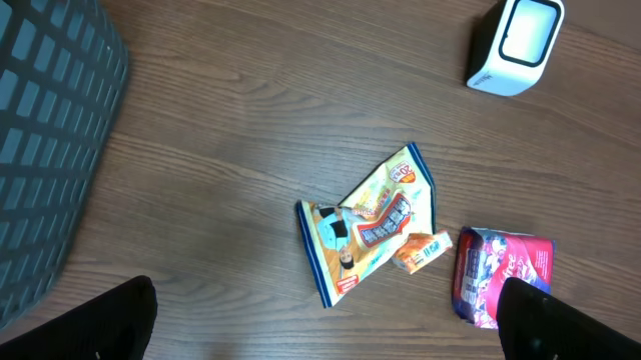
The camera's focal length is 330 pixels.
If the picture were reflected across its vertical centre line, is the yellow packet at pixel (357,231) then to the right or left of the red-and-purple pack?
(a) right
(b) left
(a) right
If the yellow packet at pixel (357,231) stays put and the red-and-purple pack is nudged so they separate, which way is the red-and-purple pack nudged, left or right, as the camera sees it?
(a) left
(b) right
(b) right
